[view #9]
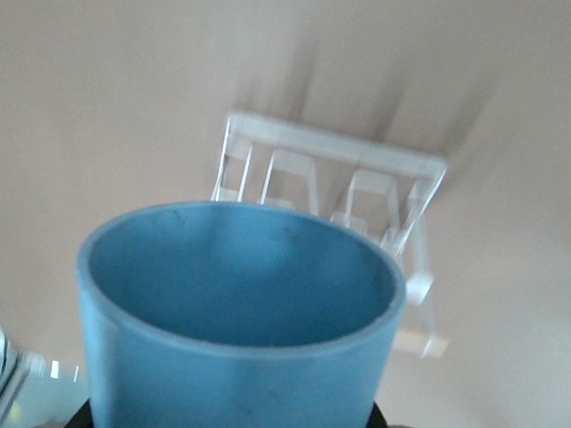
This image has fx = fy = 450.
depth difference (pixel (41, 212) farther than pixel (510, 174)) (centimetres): 11.8
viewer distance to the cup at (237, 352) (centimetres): 8.5
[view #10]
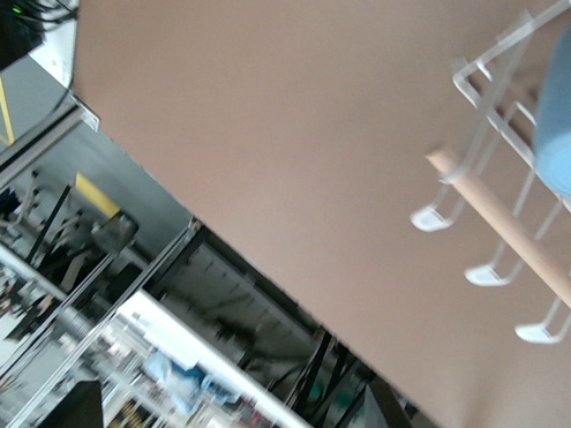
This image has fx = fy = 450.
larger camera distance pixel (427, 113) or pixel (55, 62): pixel (55, 62)
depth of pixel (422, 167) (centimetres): 51.7
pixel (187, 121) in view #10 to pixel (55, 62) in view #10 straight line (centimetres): 28.9
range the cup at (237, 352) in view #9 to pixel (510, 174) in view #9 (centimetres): 45.8
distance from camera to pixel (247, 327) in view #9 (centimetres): 16.2
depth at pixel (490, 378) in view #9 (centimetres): 77.0
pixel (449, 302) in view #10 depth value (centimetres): 67.4
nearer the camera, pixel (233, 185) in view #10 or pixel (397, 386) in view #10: pixel (233, 185) in view #10
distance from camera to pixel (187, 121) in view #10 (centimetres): 69.5
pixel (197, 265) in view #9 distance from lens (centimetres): 15.4
